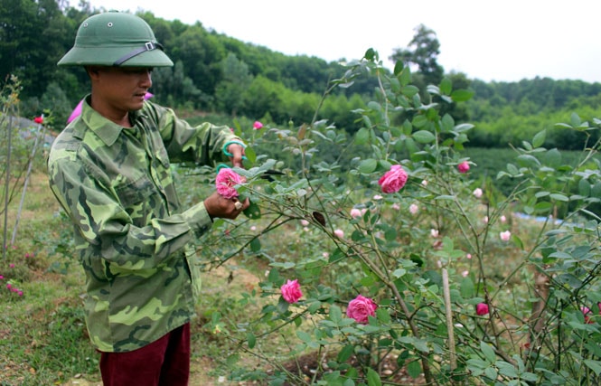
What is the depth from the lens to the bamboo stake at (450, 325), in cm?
142.4
